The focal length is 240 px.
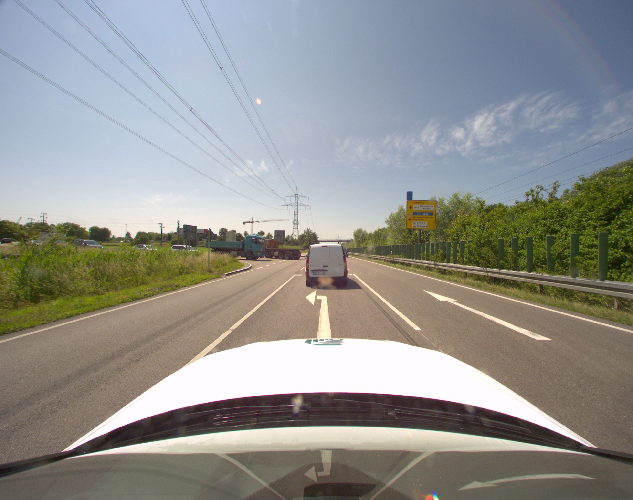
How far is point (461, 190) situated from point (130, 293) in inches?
891

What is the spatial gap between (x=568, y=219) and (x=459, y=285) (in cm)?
481

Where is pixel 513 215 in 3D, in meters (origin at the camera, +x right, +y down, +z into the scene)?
(10.81, -1.80, 13.28)

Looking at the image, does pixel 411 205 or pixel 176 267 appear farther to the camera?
pixel 411 205

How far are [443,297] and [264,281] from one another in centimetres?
790

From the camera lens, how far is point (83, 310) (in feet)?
19.7

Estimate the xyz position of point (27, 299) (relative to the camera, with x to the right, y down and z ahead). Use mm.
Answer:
(-8307, 1429, 6713)

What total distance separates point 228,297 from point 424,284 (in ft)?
25.4

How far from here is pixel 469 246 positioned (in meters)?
11.3

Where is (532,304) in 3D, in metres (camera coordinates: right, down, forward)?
(5.86, 1.54, 6.56)

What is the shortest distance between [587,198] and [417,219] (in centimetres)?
1172

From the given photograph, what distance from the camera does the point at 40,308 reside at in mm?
6292

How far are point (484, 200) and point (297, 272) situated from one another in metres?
16.2

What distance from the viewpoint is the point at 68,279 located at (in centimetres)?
823

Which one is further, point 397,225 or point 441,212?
point 397,225

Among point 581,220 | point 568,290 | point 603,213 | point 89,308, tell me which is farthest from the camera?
point 581,220

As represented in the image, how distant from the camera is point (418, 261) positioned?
55.1ft

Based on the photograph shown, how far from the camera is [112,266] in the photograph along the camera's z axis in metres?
9.53

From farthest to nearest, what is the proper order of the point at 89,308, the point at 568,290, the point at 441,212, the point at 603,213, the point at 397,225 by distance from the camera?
the point at 397,225
the point at 441,212
the point at 603,213
the point at 568,290
the point at 89,308

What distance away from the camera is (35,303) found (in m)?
6.78

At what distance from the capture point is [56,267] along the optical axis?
26.8 ft

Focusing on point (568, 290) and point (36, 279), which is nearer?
point (568, 290)

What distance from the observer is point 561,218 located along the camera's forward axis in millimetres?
9618
